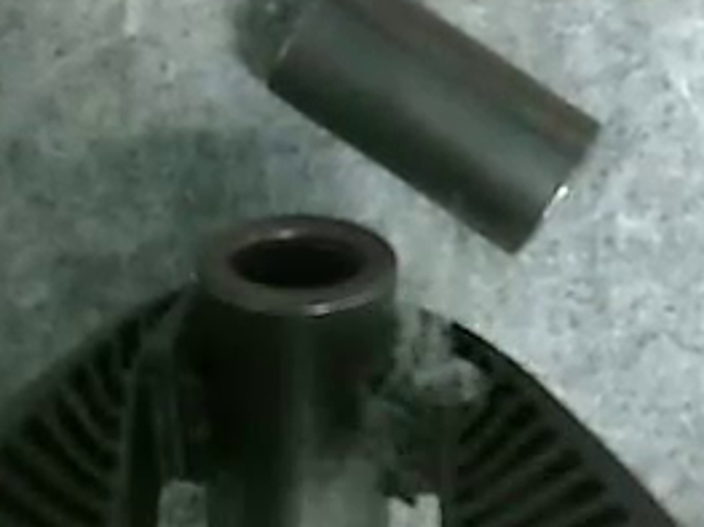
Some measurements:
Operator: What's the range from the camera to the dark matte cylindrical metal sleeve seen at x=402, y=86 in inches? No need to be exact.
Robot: 5
